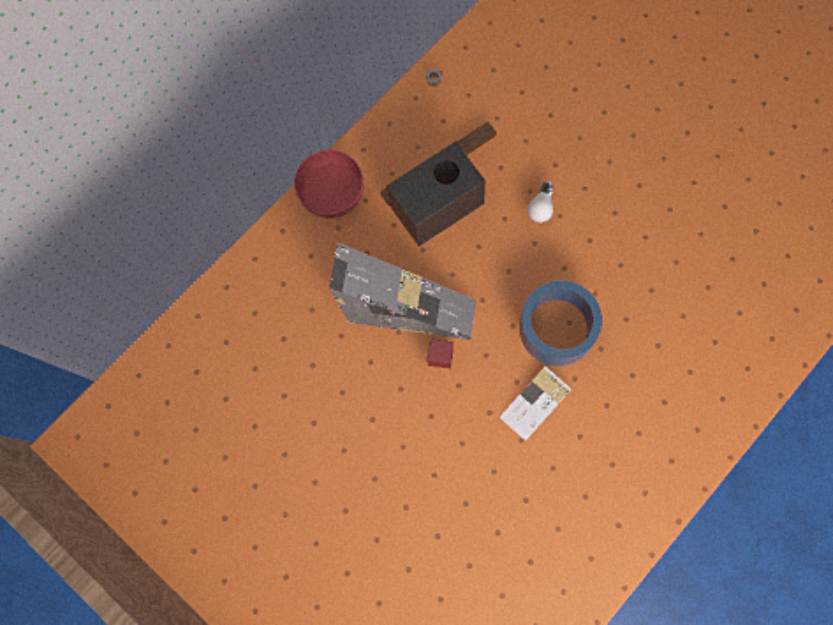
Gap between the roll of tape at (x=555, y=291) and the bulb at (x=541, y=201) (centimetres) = 9.1
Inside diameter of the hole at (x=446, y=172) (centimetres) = 3.2
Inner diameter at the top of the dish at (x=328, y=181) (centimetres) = 8.7
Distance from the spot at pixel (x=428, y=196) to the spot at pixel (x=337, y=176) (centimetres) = 15.2
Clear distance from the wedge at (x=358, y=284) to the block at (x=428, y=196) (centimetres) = 6.1
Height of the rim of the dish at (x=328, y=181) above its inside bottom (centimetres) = 2.6
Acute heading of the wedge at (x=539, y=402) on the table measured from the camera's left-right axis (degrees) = 47
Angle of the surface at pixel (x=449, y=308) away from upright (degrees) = 46
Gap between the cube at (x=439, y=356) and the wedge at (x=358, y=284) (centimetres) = 1.2
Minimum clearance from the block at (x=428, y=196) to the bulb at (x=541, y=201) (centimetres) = 5.8
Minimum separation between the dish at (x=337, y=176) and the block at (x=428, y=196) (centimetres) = 3.7
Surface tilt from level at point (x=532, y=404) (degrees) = 9
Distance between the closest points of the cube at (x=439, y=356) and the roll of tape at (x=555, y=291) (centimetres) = 8.6
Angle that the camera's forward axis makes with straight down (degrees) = 16
